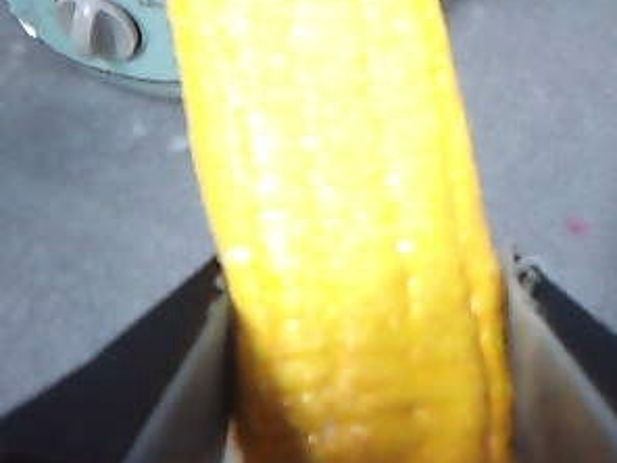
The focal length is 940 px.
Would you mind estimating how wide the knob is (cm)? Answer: Somewhere near 3.9 cm.
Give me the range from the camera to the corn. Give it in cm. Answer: Close to 11.1 cm.
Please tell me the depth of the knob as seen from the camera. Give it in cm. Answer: About 41.1 cm from the camera.
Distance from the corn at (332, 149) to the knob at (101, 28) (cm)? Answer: Somewhere around 32.5 cm.
